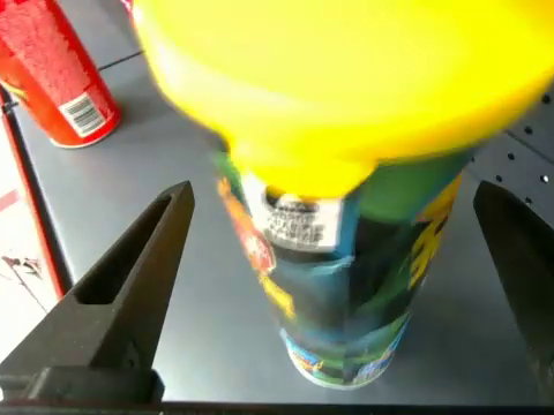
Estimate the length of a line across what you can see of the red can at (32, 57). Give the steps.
Real span ≈ 6.5 cm
Endpoints: (2, 84), (69, 24)
Apparent span = √((69 − 2)² + (84 − 24)²) = 90 px
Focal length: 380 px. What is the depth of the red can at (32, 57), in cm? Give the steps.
Distance = focal length × real span ÷ apparent span = 380 × 6.5 ÷ 90 = 27.4 cm
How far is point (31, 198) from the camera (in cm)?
30.3
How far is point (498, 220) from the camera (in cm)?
11.0
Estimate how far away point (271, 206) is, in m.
0.069
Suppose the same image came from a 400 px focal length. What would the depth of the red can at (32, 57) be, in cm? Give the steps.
Distance = focal length × real span ÷ apparent span = 400 × 6.5 ÷ 90 = 28.9 cm
